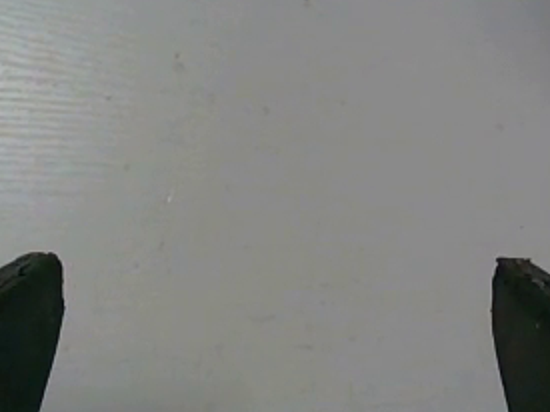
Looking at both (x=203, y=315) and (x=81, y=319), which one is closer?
(x=81, y=319)

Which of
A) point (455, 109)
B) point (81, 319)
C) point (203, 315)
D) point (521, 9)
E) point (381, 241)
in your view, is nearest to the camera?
point (81, 319)

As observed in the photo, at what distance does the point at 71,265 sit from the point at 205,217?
54mm

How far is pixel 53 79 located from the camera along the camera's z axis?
0.877 feet

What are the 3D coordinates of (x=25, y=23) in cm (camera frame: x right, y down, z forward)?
(-8.3, -6.1, 26.3)

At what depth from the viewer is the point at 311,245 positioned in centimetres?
32.3

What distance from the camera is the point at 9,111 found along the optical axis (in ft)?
0.849

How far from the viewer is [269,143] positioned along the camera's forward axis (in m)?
0.315

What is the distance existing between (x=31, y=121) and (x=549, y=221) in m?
0.274

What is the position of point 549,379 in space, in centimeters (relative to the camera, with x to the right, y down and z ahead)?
(3.9, 2.5, 11.2)

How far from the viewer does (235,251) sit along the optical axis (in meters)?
0.303

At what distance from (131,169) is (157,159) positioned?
0.036 ft

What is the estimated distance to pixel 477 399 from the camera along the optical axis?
14.60 inches

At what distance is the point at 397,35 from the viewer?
0.360m

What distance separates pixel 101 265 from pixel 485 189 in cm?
20.1

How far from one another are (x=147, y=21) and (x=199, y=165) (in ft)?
0.185

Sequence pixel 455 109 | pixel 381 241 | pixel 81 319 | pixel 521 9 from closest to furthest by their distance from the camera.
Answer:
pixel 81 319, pixel 381 241, pixel 455 109, pixel 521 9

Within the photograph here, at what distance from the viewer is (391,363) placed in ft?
1.125

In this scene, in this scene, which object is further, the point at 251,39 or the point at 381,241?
the point at 381,241

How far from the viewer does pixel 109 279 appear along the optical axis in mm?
274

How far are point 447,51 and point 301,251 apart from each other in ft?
0.433

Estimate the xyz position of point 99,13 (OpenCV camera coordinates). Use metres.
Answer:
(-0.062, -0.069, 0.279)

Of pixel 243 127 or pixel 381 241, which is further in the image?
pixel 381 241
